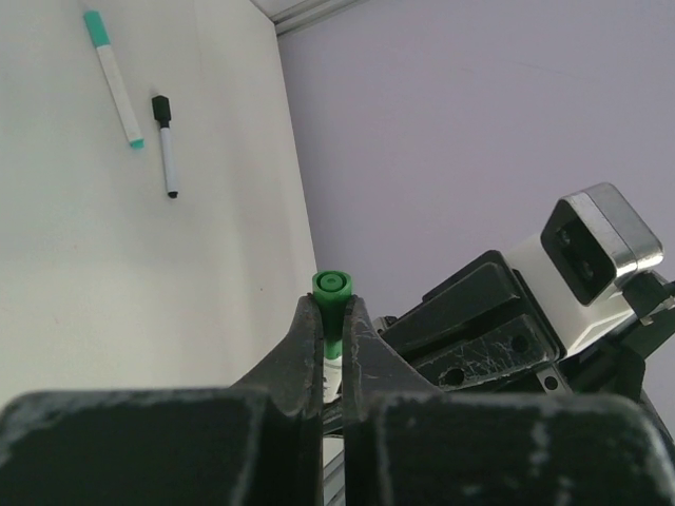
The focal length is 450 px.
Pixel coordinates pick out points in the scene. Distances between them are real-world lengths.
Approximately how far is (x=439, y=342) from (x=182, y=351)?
286mm

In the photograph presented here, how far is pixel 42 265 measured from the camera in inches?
12.45

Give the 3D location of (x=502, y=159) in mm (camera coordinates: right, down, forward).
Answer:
(246, -140, 674)

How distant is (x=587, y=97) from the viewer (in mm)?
633

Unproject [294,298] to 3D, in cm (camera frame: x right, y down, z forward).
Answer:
(-6.0, 6.4, 63.7)

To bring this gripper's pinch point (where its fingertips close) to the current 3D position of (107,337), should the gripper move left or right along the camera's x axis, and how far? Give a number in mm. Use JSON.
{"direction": "left", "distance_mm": 179}

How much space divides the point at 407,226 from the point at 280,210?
208mm

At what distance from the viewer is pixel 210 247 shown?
0.491 meters

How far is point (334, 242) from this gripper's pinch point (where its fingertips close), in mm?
621

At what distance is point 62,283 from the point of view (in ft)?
1.075

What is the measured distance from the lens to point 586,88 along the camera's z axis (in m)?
0.634

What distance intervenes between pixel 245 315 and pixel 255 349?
0.042 meters

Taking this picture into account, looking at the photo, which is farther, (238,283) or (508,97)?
(508,97)

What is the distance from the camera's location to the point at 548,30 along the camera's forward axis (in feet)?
2.147

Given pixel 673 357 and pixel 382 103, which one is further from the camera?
pixel 382 103

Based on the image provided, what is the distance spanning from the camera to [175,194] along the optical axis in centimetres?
45.0

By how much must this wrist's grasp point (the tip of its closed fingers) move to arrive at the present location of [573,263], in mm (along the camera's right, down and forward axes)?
(108, -14, 55)

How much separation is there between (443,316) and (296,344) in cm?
13.0

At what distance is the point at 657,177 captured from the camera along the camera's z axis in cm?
59.8

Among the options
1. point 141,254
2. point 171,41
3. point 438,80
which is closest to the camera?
point 141,254

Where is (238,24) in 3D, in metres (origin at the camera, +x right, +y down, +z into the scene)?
(-0.143, -0.331, 0.655)

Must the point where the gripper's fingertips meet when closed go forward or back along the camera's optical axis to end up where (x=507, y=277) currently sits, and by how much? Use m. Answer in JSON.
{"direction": "forward", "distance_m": 0.067}

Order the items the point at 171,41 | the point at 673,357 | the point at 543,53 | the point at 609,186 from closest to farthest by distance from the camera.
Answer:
the point at 609,186, the point at 171,41, the point at 673,357, the point at 543,53

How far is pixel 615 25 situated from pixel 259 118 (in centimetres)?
51.4

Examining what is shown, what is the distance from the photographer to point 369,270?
2.449 feet

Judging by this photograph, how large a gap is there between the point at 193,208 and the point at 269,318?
170 millimetres

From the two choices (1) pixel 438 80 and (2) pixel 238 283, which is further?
(1) pixel 438 80
